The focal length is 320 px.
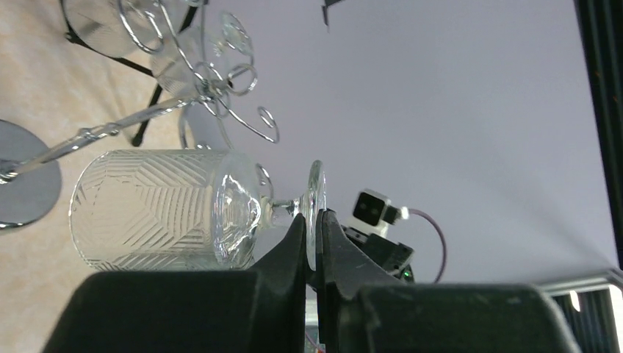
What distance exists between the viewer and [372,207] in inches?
17.29

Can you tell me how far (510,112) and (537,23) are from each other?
0.195 metres

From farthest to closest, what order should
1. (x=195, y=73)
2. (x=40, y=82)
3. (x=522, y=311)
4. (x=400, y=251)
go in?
(x=40, y=82) → (x=400, y=251) → (x=195, y=73) → (x=522, y=311)

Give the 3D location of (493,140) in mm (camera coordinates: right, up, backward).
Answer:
(425, 86, -758)

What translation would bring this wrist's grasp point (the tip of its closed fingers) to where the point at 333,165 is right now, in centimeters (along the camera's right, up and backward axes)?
(4.6, 4.8, -69.5)

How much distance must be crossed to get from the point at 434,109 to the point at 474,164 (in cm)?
16.7

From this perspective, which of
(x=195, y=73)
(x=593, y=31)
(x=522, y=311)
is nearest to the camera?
(x=522, y=311)

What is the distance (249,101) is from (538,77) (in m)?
0.697

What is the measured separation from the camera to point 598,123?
2.330 ft

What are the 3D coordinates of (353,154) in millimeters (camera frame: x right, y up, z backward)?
(95, 57, -829)

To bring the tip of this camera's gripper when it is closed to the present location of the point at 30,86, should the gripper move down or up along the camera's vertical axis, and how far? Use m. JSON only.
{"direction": "up", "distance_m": 0.153}

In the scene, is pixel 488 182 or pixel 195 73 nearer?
pixel 195 73

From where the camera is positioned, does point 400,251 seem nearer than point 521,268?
Yes

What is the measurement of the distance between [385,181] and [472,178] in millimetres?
214

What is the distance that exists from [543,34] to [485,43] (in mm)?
116

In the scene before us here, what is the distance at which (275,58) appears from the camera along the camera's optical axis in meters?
0.815

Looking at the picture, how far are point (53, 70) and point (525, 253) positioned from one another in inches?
42.33

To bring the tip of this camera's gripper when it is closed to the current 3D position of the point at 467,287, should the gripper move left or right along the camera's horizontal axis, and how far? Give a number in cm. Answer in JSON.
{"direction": "right", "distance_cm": 1.6}

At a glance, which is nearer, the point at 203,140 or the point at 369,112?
the point at 369,112

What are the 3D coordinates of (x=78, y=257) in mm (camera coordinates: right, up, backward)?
(-354, -119, -466)

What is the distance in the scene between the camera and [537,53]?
27.45 inches

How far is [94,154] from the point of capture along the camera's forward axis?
538 mm

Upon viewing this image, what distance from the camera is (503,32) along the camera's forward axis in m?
0.700

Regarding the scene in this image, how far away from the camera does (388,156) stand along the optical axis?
81.3 cm

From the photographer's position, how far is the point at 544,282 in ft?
2.673

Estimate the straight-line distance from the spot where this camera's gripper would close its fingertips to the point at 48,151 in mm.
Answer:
456

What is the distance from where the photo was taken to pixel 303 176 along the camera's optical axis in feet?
2.858
